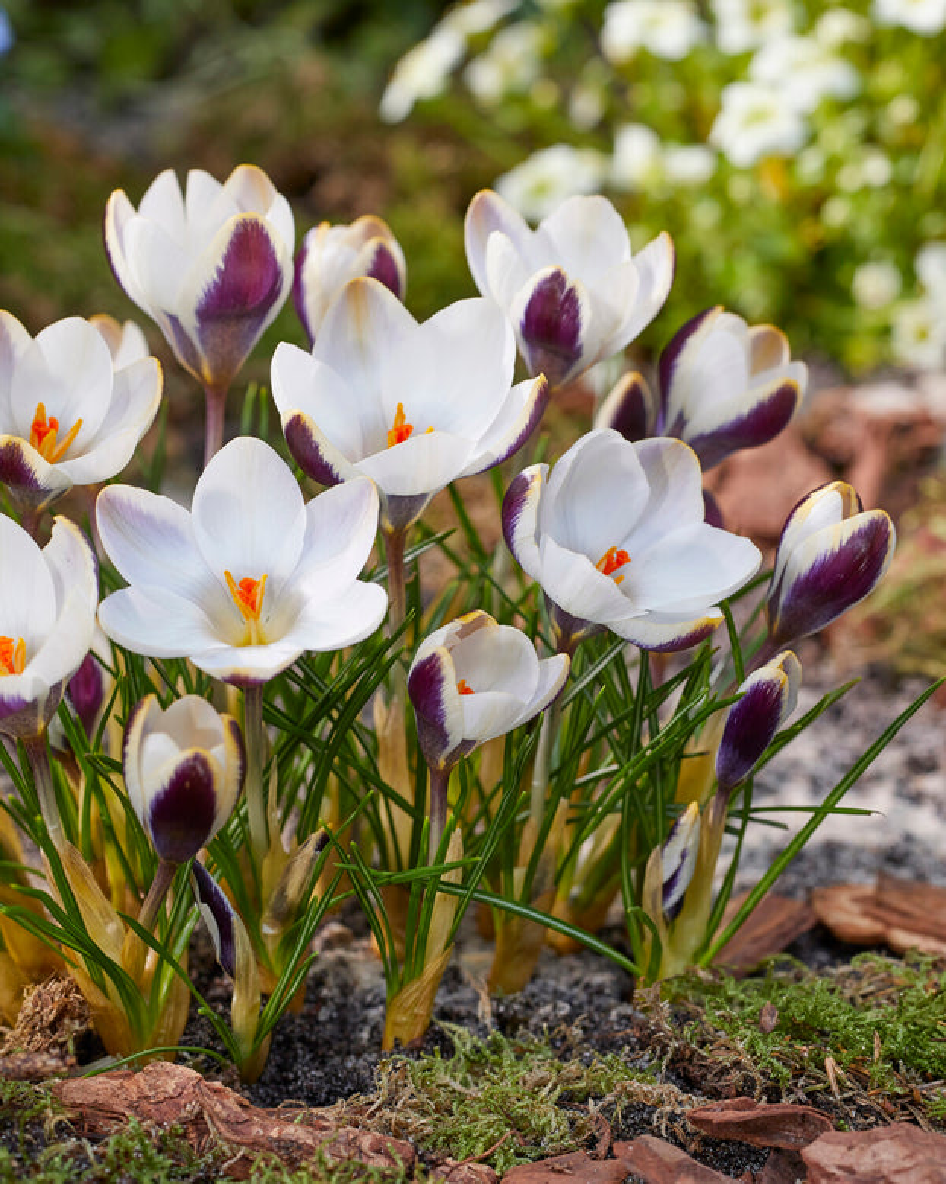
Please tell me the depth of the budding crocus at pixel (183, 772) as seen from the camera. ~34.2 cm
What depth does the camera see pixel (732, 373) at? ~43.5 cm
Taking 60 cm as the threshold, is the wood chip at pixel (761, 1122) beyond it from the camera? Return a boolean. false
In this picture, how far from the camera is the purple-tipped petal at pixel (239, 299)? ~40.4 cm
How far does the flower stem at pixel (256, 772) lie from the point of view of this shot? ~39.2 cm
